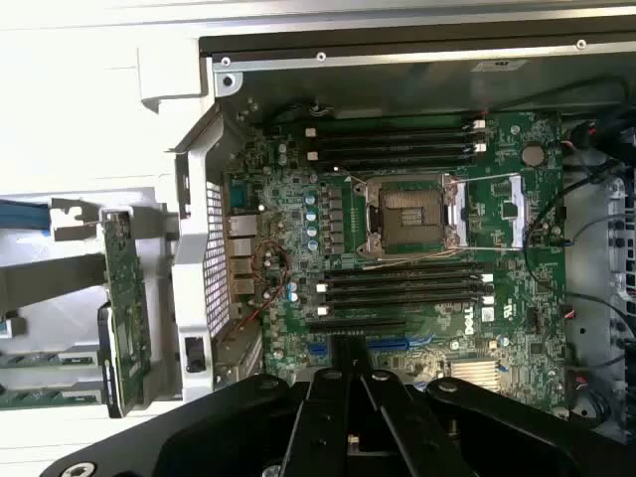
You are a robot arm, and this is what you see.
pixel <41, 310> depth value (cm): 37.3
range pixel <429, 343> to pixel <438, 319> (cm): 2.4
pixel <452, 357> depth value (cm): 36.2
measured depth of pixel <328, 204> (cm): 35.4
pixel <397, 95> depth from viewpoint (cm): 28.1
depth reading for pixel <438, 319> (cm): 36.0
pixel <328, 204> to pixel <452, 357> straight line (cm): 18.3
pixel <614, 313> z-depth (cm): 36.8
